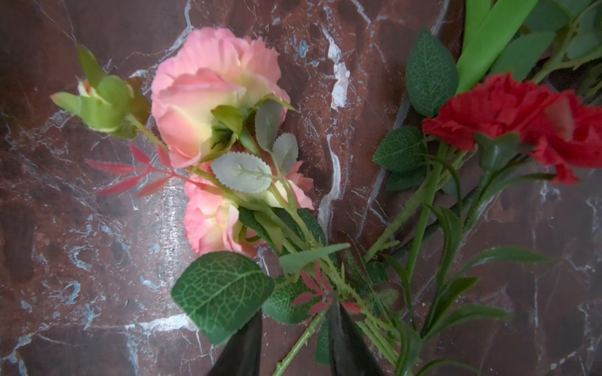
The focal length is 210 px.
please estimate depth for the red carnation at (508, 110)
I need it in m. 0.10 metres
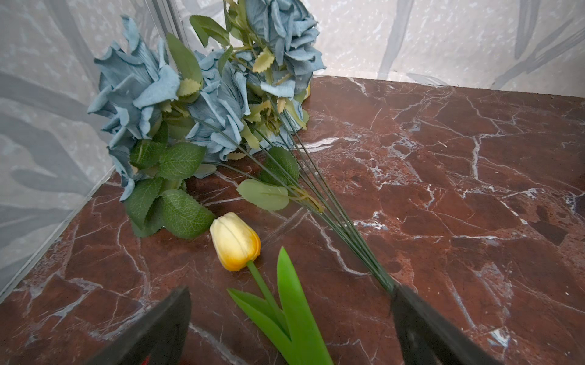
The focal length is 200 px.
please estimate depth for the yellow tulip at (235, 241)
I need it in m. 0.15 metres
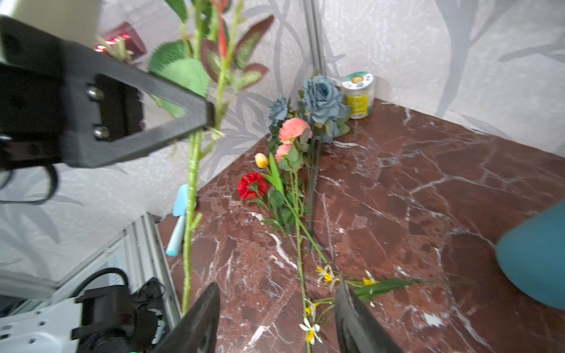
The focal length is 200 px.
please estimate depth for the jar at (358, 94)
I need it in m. 0.51 metres
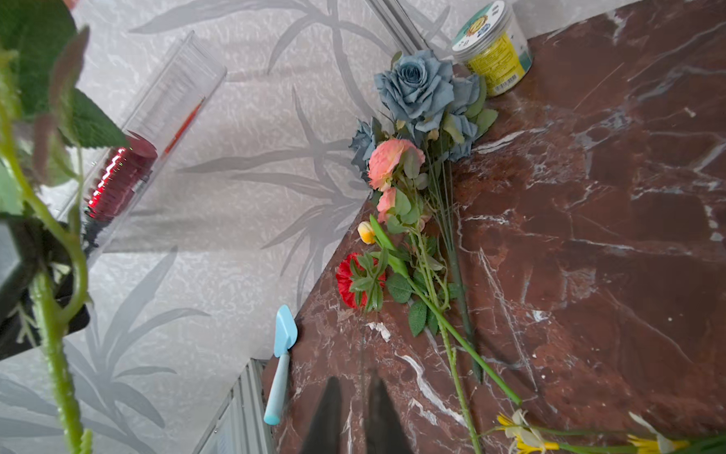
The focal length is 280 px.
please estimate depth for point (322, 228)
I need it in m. 0.62 metres
